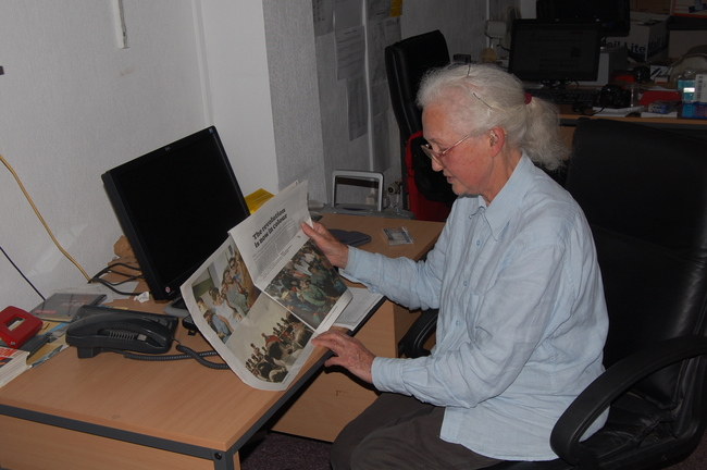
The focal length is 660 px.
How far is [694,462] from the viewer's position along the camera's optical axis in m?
1.92

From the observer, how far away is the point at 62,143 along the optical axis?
1649 millimetres

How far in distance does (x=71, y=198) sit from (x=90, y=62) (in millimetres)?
353

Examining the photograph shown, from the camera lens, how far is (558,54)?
3.45 m

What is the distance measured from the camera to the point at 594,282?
49.8 inches

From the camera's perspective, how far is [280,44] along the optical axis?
2.09m

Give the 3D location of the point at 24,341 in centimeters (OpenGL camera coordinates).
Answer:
(-70, -23, -142)

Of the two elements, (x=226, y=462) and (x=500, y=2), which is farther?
(x=500, y=2)

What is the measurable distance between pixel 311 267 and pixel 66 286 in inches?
26.9

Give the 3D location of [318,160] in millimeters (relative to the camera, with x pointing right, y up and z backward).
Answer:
(-129, 271, -2414)

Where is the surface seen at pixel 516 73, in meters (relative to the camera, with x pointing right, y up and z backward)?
(0.88, 0.87, -3.57)

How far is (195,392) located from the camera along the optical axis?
125cm

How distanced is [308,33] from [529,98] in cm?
115

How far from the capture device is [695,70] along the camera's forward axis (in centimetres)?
322

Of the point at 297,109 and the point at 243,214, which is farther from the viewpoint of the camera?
the point at 297,109

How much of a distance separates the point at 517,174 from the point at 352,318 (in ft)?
1.63

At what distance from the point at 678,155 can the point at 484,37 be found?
3.61 metres

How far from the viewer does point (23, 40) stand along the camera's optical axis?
1516 millimetres

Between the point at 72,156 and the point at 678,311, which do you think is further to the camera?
the point at 72,156

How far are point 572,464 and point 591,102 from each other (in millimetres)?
2410

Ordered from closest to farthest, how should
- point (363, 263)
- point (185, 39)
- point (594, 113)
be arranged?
point (363, 263), point (185, 39), point (594, 113)

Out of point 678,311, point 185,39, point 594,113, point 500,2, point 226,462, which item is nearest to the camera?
point 226,462

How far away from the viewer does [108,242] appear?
72.9 inches
